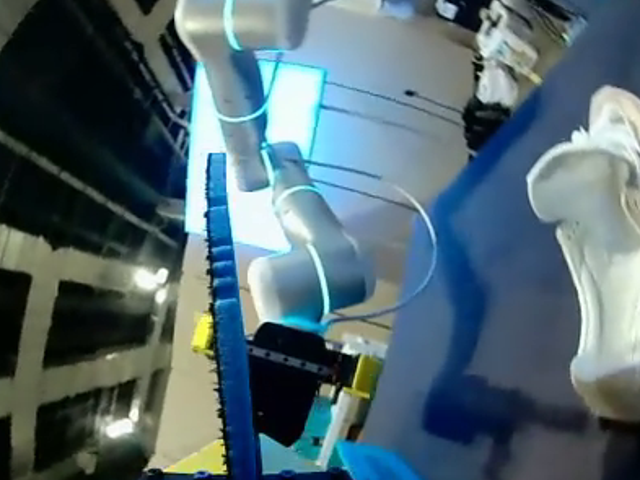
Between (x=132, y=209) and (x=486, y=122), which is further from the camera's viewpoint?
(x=132, y=209)

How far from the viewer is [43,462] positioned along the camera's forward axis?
8.988 feet

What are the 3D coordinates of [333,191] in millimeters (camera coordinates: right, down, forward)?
(92, -324, 2280)

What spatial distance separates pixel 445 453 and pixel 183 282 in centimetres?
217.4

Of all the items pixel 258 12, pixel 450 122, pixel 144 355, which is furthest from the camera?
pixel 144 355

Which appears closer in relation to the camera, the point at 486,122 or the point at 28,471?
the point at 486,122

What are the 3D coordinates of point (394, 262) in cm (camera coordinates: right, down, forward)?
(50.5, 13.9, 228.0)

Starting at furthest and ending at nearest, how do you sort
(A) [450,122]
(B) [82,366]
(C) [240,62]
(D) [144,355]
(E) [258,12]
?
(D) [144,355], (B) [82,366], (A) [450,122], (C) [240,62], (E) [258,12]

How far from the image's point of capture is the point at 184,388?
2.293 meters

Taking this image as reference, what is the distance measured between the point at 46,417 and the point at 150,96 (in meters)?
4.732

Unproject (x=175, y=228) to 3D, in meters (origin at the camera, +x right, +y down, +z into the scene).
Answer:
(-2.434, -0.248, 5.502)

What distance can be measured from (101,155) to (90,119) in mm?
527

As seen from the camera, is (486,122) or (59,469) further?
(59,469)

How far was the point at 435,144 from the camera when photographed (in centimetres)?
235.8

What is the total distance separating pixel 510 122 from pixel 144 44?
4.793 meters

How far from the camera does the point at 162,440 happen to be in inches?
89.23

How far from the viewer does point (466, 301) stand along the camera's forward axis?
22.71 inches

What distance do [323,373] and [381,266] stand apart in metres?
2.048

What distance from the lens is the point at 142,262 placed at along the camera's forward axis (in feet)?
15.742

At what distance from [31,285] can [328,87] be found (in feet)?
11.969

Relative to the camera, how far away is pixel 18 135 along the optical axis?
2.386 metres

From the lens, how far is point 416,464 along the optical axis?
1.667ft

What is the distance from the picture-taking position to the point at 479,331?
496 mm
